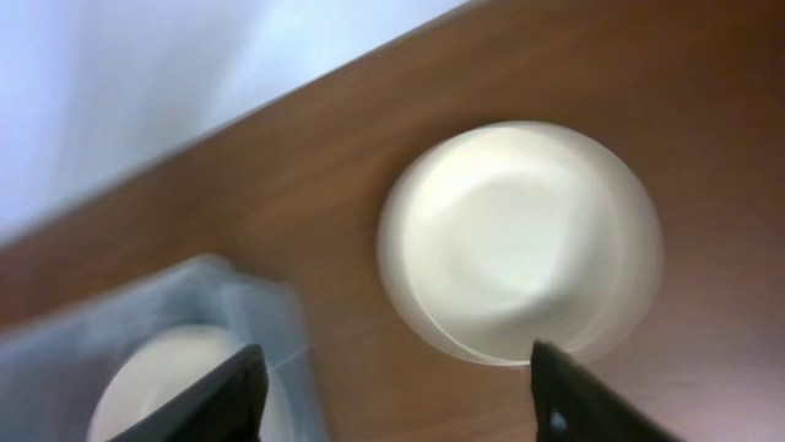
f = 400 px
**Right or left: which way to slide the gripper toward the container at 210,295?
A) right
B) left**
B

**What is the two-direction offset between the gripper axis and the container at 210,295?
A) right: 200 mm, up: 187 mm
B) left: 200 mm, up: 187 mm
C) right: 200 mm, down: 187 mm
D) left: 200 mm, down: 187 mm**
D

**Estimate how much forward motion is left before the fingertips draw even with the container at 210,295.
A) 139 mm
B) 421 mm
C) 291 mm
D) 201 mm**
C

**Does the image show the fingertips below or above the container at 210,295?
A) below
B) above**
A

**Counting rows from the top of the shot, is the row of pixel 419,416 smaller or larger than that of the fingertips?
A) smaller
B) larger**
B

